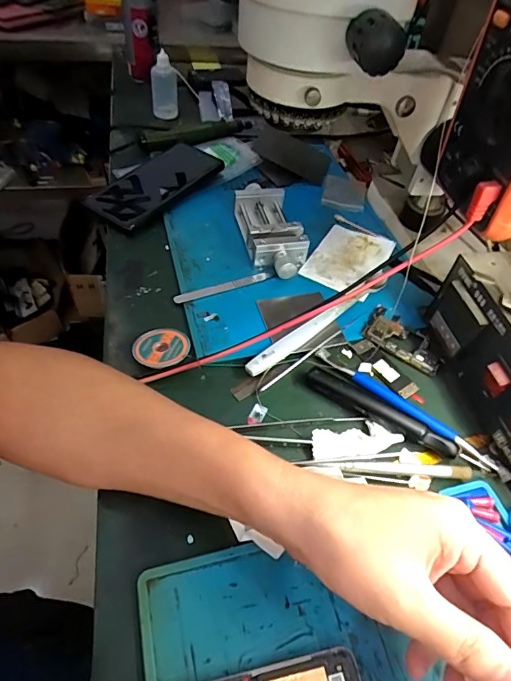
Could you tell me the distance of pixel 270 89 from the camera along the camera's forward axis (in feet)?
1.09

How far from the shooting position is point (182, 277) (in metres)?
0.42

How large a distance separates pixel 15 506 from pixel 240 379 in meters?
0.89

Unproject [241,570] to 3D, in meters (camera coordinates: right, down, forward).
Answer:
(-0.009, 0.140, 0.266)

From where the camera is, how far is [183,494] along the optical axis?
247 mm

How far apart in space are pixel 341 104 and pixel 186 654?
0.39m

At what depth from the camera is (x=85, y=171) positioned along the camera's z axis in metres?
0.92

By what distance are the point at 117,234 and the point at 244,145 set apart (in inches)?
9.05

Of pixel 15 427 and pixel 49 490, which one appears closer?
pixel 15 427

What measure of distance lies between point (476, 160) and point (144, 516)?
31.1 cm

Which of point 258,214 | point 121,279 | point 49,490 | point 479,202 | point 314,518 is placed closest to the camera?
point 314,518

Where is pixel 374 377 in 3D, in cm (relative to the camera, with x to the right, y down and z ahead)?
(10.2, 3.1, 37.3)

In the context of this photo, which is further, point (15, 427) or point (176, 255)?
point (176, 255)

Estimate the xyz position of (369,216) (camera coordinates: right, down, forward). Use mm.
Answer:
(134, -146, 512)

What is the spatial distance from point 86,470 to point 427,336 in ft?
1.01

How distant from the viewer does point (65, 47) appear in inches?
28.86

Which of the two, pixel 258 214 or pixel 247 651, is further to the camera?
pixel 258 214

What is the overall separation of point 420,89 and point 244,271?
0.21 m

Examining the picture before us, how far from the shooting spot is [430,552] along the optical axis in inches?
8.08

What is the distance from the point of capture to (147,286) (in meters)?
0.41

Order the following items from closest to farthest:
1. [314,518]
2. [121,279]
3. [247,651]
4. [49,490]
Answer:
[314,518] → [247,651] → [121,279] → [49,490]

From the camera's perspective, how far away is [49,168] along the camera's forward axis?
3.032 feet

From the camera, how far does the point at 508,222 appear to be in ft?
0.89
